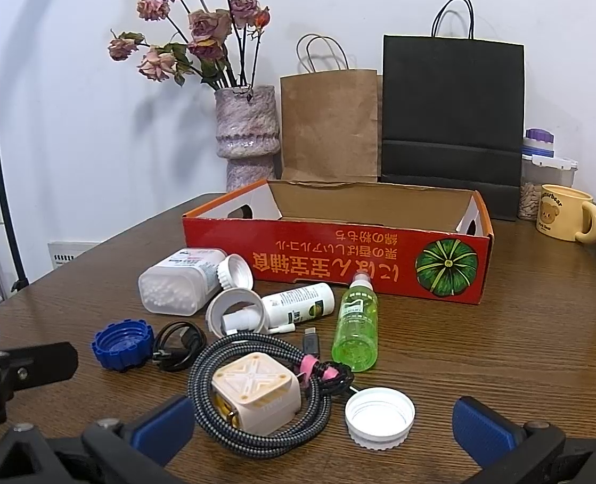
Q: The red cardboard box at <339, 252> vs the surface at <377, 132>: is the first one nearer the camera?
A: Yes
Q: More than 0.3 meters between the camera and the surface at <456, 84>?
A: Yes
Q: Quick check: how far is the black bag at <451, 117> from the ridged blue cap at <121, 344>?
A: 0.613 meters
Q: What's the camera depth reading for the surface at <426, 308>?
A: 0.355 meters
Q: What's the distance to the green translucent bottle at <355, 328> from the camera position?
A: 0.271 meters
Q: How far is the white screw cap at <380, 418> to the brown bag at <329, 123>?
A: 0.650 meters
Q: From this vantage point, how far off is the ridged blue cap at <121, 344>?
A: 0.294 meters
